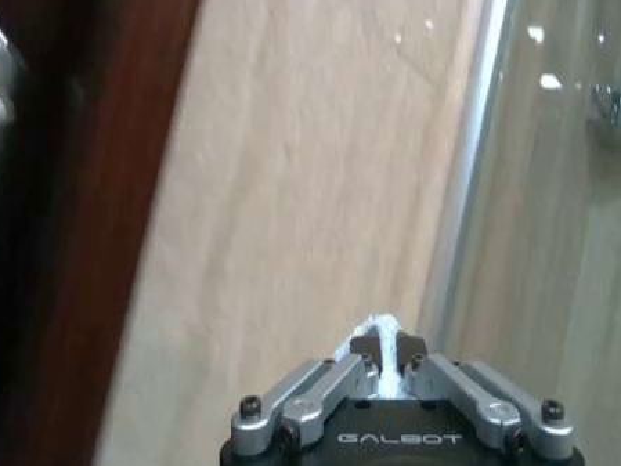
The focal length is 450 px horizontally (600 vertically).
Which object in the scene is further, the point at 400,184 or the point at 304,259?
the point at 400,184

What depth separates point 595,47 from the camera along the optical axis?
627mm

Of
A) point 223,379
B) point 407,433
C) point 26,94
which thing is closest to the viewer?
point 407,433

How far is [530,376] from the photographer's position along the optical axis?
624mm

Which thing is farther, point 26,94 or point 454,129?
point 454,129

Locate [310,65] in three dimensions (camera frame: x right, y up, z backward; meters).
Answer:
(0.001, 0.148, -0.525)

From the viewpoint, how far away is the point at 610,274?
0.57 m

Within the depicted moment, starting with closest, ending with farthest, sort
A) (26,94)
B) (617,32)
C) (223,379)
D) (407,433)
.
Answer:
(407,433) < (26,94) < (223,379) < (617,32)

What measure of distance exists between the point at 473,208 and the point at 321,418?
25.51 inches

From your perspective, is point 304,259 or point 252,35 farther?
point 304,259

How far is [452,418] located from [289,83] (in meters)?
0.42

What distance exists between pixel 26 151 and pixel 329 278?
1.116ft

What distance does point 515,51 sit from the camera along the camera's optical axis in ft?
2.35

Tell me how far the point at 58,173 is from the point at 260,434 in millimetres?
366

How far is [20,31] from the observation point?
430 mm

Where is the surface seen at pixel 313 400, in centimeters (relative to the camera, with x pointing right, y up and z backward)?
(0.1, -3.9, -14.1)

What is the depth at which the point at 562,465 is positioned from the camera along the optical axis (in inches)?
4.53

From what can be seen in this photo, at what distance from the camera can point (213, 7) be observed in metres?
0.44

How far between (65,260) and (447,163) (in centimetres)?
55.2

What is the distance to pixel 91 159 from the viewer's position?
1.309ft

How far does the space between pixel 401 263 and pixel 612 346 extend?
0.30 meters

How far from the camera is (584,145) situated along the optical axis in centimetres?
61.7

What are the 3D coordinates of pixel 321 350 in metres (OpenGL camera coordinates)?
(0.017, -0.117, -0.602)
